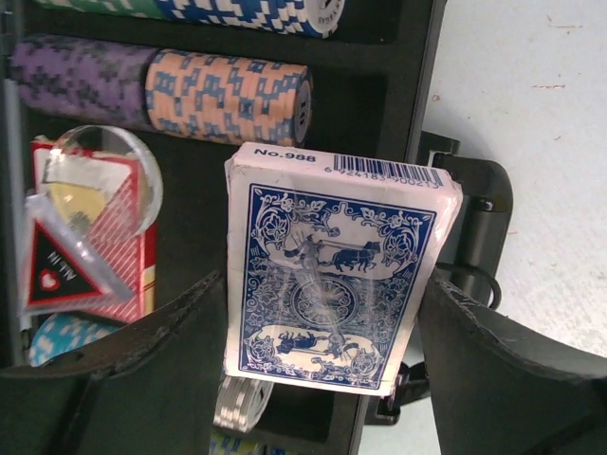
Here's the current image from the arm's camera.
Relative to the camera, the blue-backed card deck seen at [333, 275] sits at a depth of 5.1 inches.
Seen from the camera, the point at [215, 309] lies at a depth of 4.7 inches.
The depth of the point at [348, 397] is 8.4 inches.
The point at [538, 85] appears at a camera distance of 8.0 inches.
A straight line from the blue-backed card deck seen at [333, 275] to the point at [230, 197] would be 1.6 inches long.
